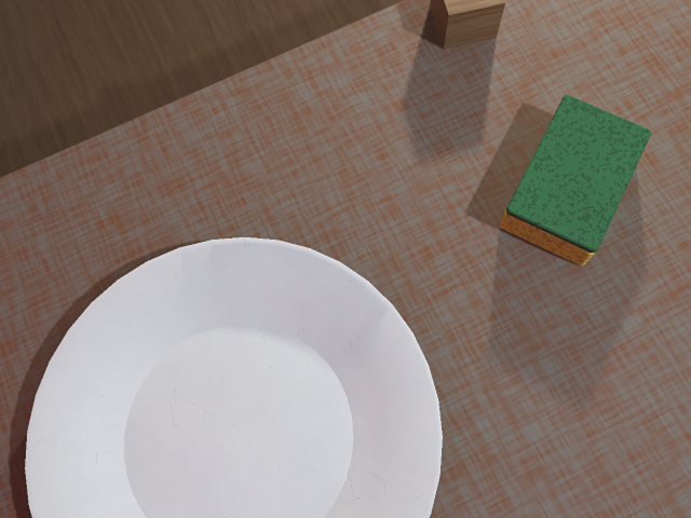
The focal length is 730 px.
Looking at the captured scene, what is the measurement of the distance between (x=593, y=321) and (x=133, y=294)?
288 mm

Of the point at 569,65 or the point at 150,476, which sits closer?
the point at 150,476

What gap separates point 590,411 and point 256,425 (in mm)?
201

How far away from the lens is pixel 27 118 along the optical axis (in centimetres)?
131.1

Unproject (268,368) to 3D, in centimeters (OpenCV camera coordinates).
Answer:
(-4.8, 6.8, 45.4)

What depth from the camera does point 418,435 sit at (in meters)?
0.42

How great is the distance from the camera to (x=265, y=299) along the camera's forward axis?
463 millimetres

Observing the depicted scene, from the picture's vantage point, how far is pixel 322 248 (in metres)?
0.48

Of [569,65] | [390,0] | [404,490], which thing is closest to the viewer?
[404,490]

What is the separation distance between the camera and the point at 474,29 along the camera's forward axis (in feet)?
1.67

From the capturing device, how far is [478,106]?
0.51 m

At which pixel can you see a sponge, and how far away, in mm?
(576, 180), 455 mm

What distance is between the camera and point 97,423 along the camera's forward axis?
443 millimetres

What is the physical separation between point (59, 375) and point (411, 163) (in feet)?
0.86

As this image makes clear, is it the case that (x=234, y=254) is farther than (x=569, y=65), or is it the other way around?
(x=569, y=65)

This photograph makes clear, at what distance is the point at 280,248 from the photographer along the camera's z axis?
46.0 cm

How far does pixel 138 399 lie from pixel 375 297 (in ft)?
0.52

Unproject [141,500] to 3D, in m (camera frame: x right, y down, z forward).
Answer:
(-0.120, 0.142, 0.433)
